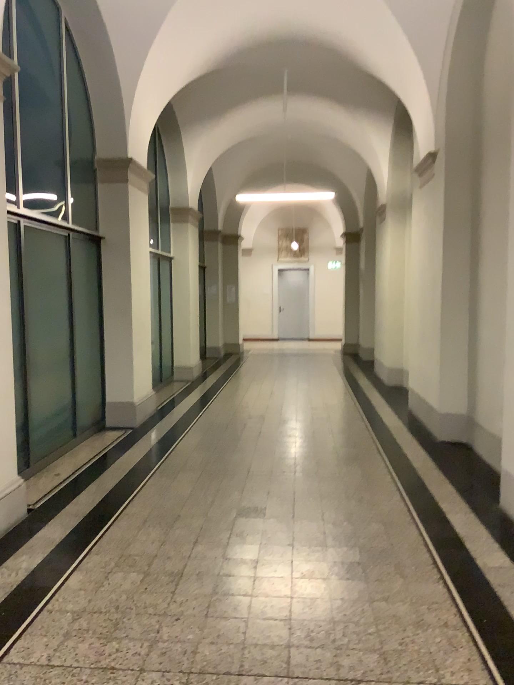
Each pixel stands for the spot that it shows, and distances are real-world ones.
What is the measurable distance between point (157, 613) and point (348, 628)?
2.95 feet

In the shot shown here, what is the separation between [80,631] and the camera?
2.58m

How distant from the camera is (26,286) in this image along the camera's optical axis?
4684mm

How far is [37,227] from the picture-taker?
490 cm

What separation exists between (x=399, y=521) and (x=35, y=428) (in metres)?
3.01

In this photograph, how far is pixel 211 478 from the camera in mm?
4652

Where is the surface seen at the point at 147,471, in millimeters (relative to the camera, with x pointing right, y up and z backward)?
(-929, -1162, -4867)

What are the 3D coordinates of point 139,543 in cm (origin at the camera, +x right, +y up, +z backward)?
(-71, -127, -346)

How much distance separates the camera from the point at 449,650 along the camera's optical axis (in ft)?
7.97

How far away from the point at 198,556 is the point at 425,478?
2.06 metres

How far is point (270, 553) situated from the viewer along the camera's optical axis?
130 inches

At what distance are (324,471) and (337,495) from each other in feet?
1.86

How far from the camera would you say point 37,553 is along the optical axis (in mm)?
3320

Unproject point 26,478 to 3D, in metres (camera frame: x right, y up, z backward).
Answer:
(-1.68, -1.05, -4.17)

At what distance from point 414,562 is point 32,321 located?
11.4 ft

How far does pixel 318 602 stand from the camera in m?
2.80

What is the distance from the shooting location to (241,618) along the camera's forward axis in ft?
8.79
